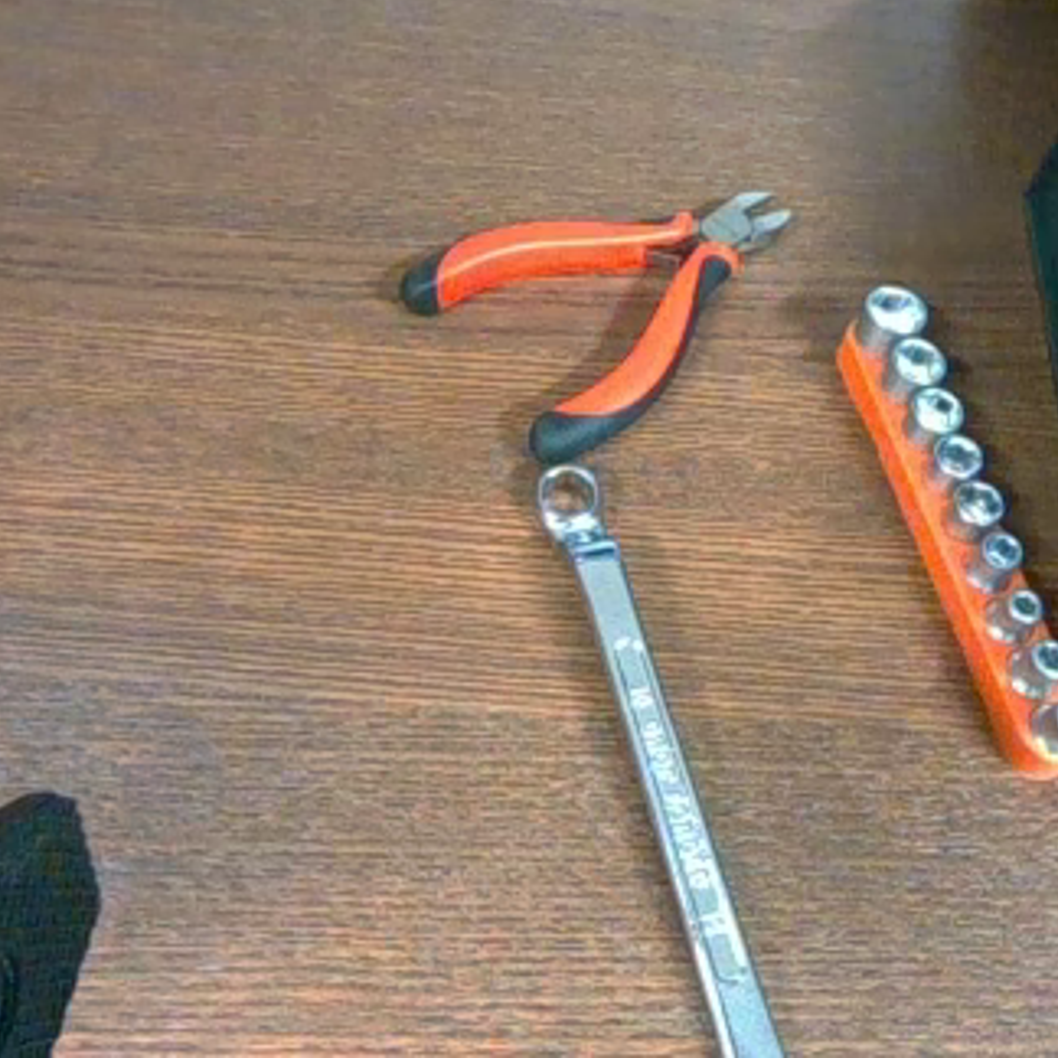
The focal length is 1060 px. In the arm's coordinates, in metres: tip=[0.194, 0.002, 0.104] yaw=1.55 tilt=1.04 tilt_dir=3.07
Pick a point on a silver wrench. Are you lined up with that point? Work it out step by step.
Silver wrench: pixel (569, 491)
Where the gripper would land if lowered straight down: (530, 1006)
Offset right in the picture ≈ 0.004 m
Offset up in the picture ≈ 0.110 m
Picture right, in the arm's axes = (cos(yaw), sin(yaw)) = (cos(1.55), sin(1.55)) = (0.021, 1.000)
Picture up, in the arm's axes = (-sin(yaw), cos(yaw)) = (-1.000, 0.021)
Move = offset right × picture right + offset up × picture up = 0.004 × (0.021, 1.000) + 0.110 × (-1.000, 0.021) = (-0.110, 0.006) m
Goal = tip + move = (0.194, 0.002) + (-0.110, 0.006) = (0.084, 0.008) m
Length of the move = √((-0.110)² + 0.006²) = 0.110 m
Lined up (within 0.02 m)? 0.110 ≥ 0.02, so no
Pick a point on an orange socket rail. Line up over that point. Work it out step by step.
Orange socket rail: pixel (902, 455)
Where the gripper would land if lowered straight down: (530, 1006)
Offset right in the picture ≈ 0.085 m
Offset up in the picture ≈ 0.121 m
Picture right, in the arm's axes = (cos(yaw), sin(yaw)) = (cos(1.55), sin(1.55)) = (0.021, 1.000)
Picture up, in the arm's axes = (-sin(yaw), cos(yaw)) = (-1.000, 0.021)
Move = offset right × picture right + offset up × picture up = 0.085 × (0.021, 1.000) + 0.121 × (-1.000, 0.021) = (-0.119, 0.088) m
Goal = tip + move = (0.194, 0.002) + (-0.119, 0.088) = (0.075, 0.090) m
Length of the move = √((-0.119)² + 0.088²) = 0.148 m
Lined up before the move (within 0.02 m)? 0.148 ≥ 0.02, so no
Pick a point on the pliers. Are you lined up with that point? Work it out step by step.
Pliers: pixel (504, 256)
Where the gripper would land if lowered straight down: (530, 1006)
Offset right in the picture ≈ -0.015 m
Offset up in the picture ≈ 0.175 m
Picture right, in the arm's axes = (cos(yaw), sin(yaw)) = (cos(1.55), sin(1.55)) = (0.021, 1.000)
Picture up, in the arm's axes = (-sin(yaw), cos(yaw)) = (-1.000, 0.021)
Move = offset right × picture right + offset up × picture up = -0.015 × (0.021, 1.000) + 0.175 × (-1.000, 0.021) = (-0.175, -0.011) m
Goal = tip + move = (0.194, 0.002) + (-0.175, -0.011) = (0.019, -0.009) m
Length of the move = √((-0.175)² + (-0.011)²) = 0.175 m
Lined up (within 0.02 m)? 0.175 ≥ 0.02, so no
